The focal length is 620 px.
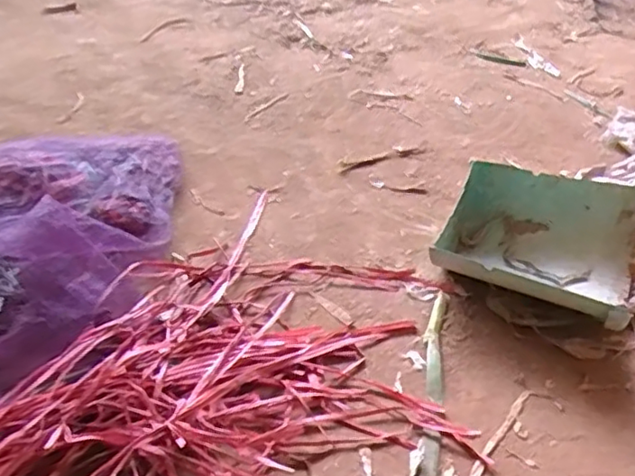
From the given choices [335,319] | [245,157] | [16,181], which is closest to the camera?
[335,319]

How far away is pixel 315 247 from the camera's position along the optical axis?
1.226m

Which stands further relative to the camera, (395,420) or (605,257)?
(605,257)

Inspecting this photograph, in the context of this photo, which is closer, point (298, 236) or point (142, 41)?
point (298, 236)

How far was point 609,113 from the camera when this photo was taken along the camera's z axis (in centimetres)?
168.1

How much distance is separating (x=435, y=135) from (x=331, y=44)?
1.677 ft

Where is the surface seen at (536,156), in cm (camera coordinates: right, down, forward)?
(54.6, -20.4, 152.6)

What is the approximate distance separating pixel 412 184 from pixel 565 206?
0.338 meters

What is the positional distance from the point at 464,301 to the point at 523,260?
174 millimetres

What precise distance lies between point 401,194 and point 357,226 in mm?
149

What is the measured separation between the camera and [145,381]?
92.3 centimetres

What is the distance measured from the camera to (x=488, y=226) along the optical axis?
1249 millimetres

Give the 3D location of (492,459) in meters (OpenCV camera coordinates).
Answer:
(0.258, 0.327, 0.906)

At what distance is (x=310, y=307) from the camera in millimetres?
1105

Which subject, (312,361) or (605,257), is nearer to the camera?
(312,361)

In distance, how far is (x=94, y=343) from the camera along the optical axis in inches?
37.43

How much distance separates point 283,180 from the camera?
1.372 meters

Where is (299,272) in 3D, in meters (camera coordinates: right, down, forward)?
(-0.034, 0.065, 1.165)

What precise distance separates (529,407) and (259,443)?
0.434 metres

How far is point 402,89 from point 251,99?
0.428 m

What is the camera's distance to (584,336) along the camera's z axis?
1073mm

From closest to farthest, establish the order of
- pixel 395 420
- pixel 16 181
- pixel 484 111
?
pixel 395 420 → pixel 16 181 → pixel 484 111

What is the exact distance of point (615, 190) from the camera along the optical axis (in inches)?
46.50
